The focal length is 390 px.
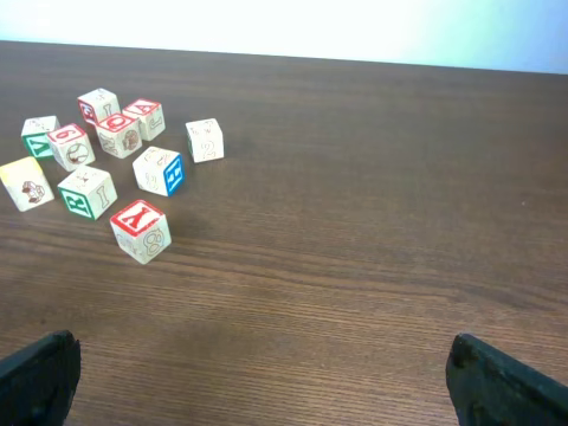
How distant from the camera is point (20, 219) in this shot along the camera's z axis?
0.316 meters

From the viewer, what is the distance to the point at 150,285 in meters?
0.274

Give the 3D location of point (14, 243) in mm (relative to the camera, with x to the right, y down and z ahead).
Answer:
(-217, 24, 295)

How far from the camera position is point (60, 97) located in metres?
0.473

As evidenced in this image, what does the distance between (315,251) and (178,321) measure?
117 mm

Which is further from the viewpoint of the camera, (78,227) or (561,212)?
(561,212)

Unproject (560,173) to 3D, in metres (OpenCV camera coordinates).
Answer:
(0.281, -0.040, 0.404)

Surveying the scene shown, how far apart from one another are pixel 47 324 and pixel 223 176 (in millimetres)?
194

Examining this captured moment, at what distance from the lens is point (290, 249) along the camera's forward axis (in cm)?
30.8

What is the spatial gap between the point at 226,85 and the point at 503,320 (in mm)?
414

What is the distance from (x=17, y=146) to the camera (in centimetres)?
39.2

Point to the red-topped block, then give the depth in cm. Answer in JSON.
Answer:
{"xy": [139, 228], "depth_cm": 27.2}

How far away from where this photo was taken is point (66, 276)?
0.276 metres

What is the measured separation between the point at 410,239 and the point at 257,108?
25.4 centimetres

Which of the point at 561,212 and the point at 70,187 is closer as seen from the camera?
the point at 70,187

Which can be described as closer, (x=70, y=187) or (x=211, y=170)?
(x=70, y=187)

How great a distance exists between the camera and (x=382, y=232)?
32.8 centimetres

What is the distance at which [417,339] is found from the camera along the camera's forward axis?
10.13 inches
